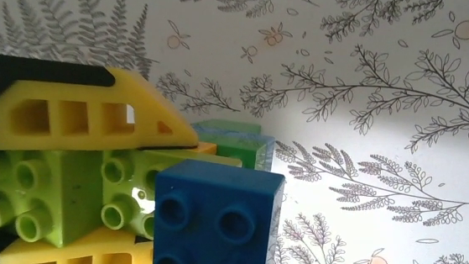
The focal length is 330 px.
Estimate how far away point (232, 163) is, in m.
0.113
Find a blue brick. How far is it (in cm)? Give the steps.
Location: (218, 230)
Edge pixels: (154, 221), (273, 241)
Size in pixels = sqrt((273 - 154)^2 + (241 - 221)^2) = 121 px
Real size: about 3.1 cm
Distance = focal length * real size / size in pixels = 330 * 3.1 / 121 = 8.5 cm
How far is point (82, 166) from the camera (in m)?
0.106
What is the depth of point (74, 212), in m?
0.106
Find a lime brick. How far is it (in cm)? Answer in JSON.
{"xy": [50, 192], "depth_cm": 10.1}
